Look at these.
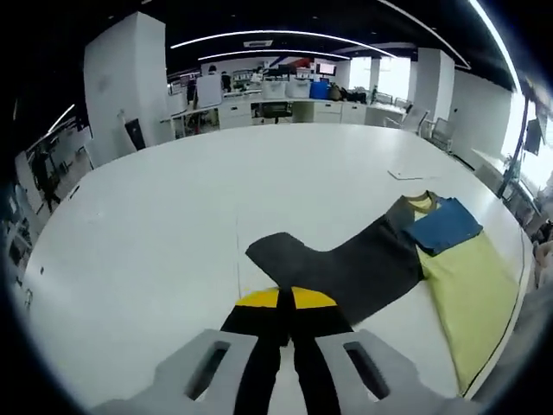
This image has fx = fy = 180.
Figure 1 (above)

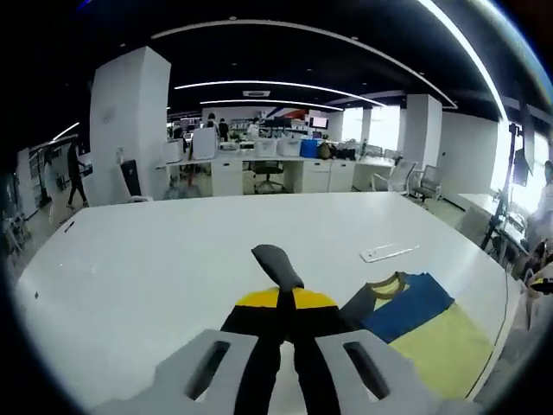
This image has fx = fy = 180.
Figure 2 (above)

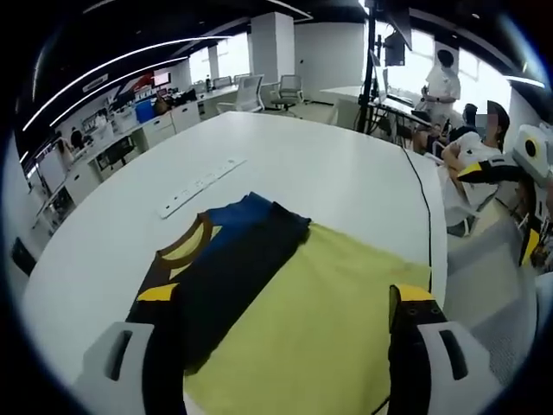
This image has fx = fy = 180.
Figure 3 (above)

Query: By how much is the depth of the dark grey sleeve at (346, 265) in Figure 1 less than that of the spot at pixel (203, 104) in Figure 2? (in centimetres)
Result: 477.3 cm.
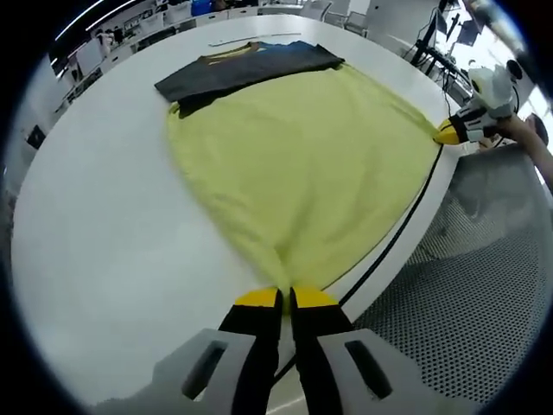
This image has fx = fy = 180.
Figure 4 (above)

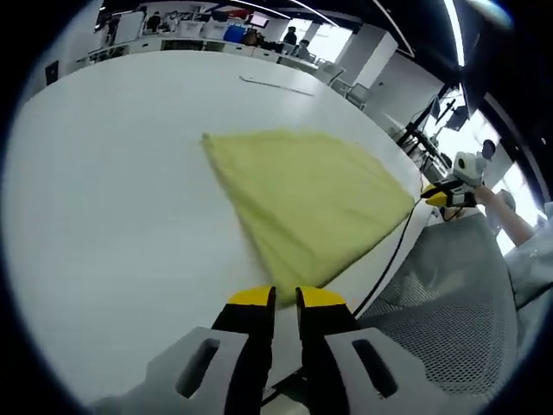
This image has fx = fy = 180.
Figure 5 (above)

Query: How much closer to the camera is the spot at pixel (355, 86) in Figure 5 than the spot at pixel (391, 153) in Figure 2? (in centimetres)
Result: 86.6 cm.
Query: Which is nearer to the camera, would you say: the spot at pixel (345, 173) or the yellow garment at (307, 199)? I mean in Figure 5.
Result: The yellow garment at (307, 199).
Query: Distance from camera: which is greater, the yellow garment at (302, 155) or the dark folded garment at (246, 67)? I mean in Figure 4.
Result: The dark folded garment.
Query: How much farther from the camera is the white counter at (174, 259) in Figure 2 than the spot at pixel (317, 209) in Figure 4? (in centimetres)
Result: 32.1 cm.
